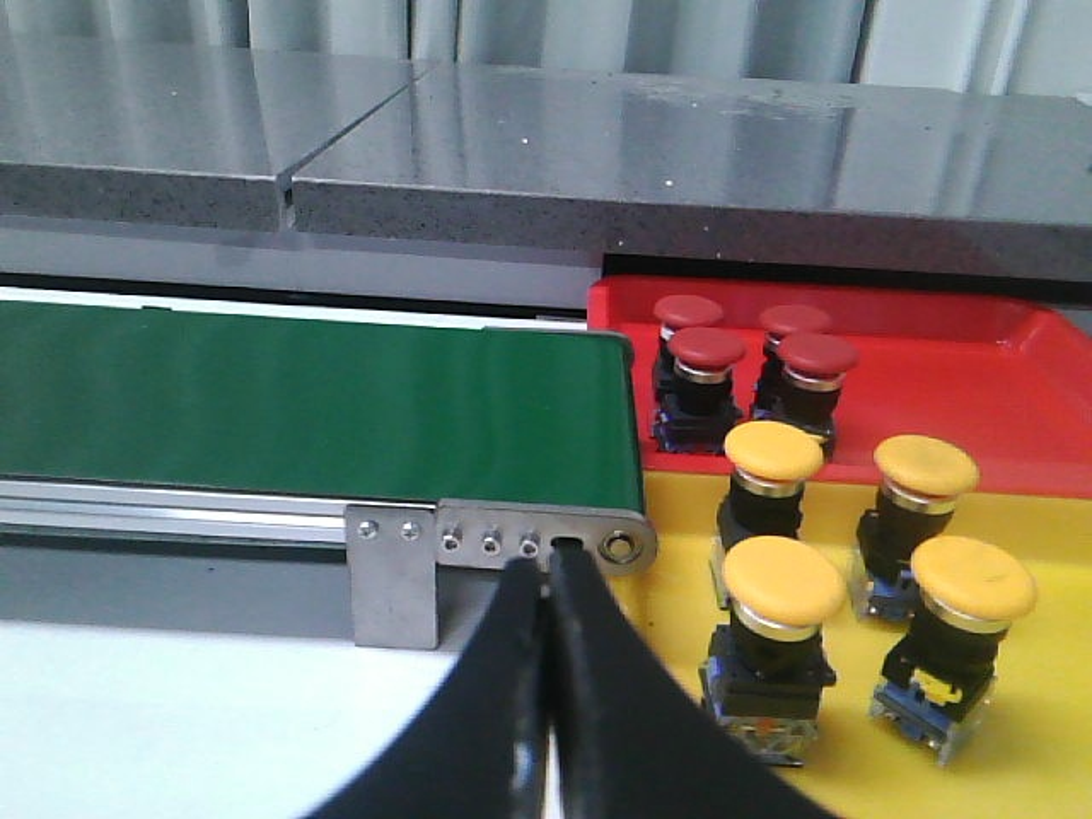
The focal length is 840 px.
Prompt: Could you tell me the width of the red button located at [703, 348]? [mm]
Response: About 37mm.

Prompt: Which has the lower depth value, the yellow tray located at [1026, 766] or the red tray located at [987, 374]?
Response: The yellow tray is closer.

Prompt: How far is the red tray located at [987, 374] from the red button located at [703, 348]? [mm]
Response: Roughly 267mm.

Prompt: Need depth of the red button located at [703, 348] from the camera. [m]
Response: Roughly 0.41m.

